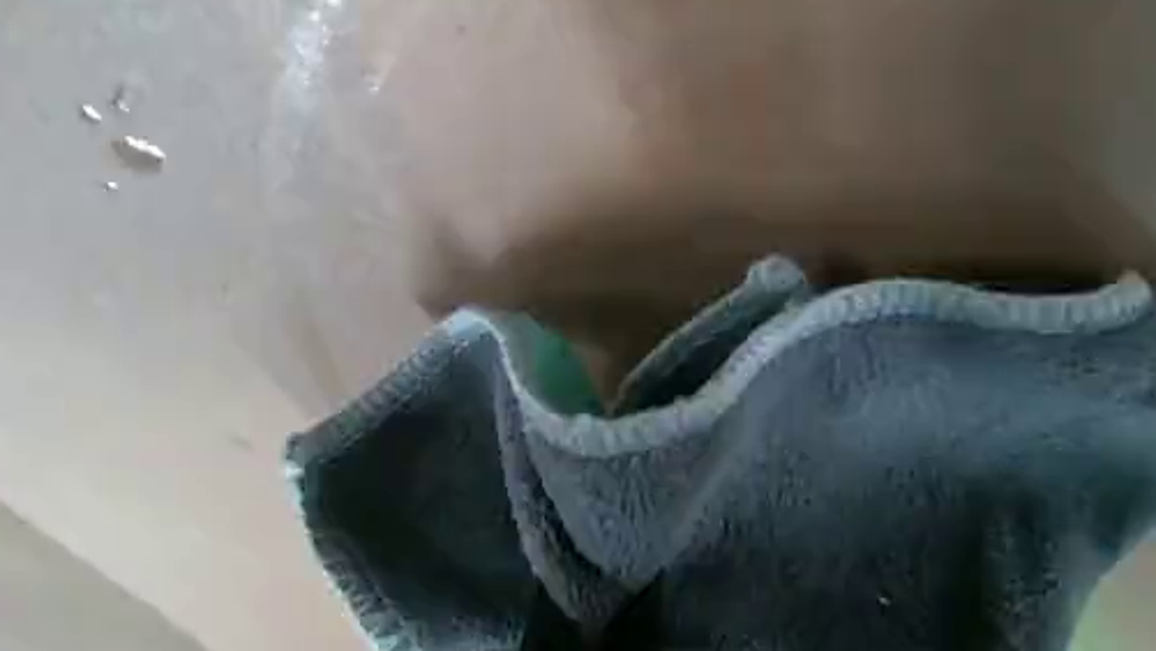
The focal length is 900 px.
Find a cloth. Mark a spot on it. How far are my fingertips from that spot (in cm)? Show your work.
Where the fingertips would meet: pixel (609, 600), depth ≈ 15.6 cm
Cloth: pixel (877, 485), depth ≈ 14.3 cm
Ahead = object depth - fingertip depth = 14.3 - 15.6 = -1.3 cm
Right of the fingertips ≈ 4.4 cm
Down from the fingertips ≈ -2.3 cm
Straight-line distance = sqrt(ahead^2 + right^2 + down^2) = sqrt((-1.3)^2 + 4.4^2 + (-2.3)^2) = 5.1 cm
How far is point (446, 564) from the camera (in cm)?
14.8
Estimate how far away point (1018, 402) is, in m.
0.14
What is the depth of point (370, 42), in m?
0.13
